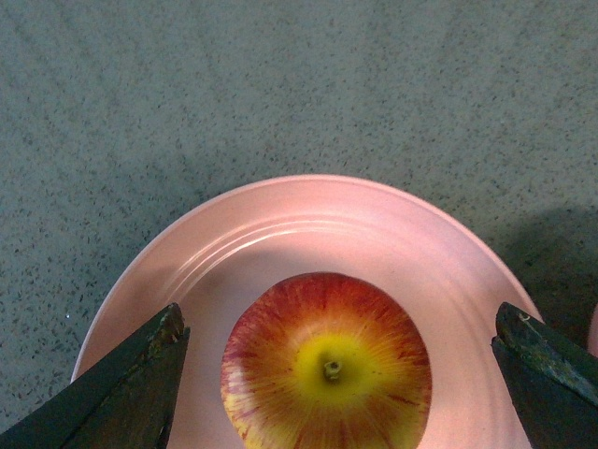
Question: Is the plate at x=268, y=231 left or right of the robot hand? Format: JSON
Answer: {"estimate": "left"}

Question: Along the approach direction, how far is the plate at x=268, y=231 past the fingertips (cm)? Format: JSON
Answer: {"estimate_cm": 8.5}

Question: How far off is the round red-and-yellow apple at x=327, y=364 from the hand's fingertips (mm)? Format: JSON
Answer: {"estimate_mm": 20}

